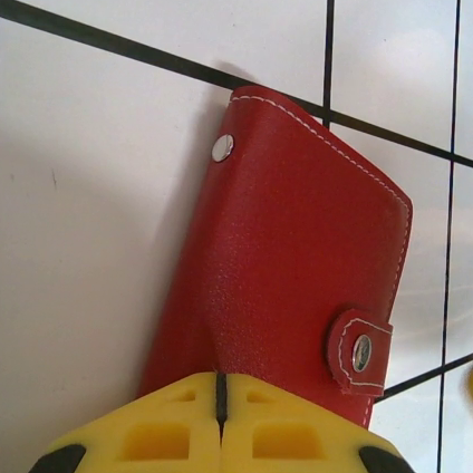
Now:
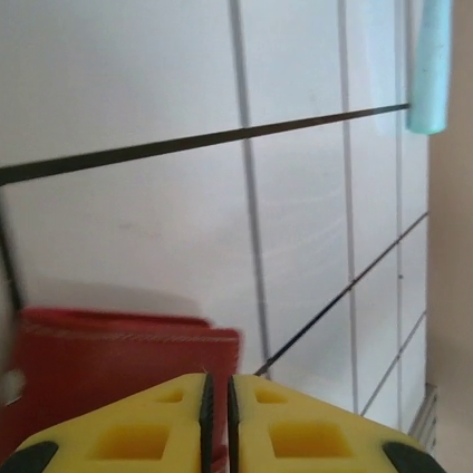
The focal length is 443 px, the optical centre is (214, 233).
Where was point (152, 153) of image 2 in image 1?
[400, 142]
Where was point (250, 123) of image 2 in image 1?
[456, 150]
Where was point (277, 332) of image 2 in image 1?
[453, 343]
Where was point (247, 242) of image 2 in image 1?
[443, 245]
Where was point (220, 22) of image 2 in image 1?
[447, 69]
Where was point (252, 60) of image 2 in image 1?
[462, 104]
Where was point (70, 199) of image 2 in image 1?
[358, 149]
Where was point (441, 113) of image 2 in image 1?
out of view
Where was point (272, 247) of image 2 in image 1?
[458, 261]
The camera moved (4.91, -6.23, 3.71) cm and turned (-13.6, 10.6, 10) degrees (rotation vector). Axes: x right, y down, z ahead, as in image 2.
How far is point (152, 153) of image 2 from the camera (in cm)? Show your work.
Match in image 1: (400, 142)
Lens distortion: small
Without the rotation = (400, 142) rotated by (13.6, -10.6, -10) degrees = (293, 8)
Shift in y = 8 - 153 = -145 px
Pixels from centre = 8 - 233 = -225 px
Depth = (focal length × move down - pixels from centre × move ahead) / shift = (443 × (-6.23) - (-225) × 3.71) / (-145) = (-2759.89 - (-834.75)) / (-145) = -1925.14 / (-145) = 13.3 cm
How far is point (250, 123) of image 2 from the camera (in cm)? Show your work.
Match in image 1: (456, 150)
Lens distortion: small
Without the rotation = (456, 150) rotated by (13.6, -10.6, -10) degrees = (347, 10)
Shift in y = 10 - 123 = -113 px
Pixels from centre = 10 - 233 = -223 px
Depth = (focal length × move down - pixels from centre × move ahead) / shift = (443 × (-6.23) - (-223) × 3.71) / (-113) = (-2759.89 - (-827.33)) / (-113) = -1932.56 / (-113) = 17.1 cm
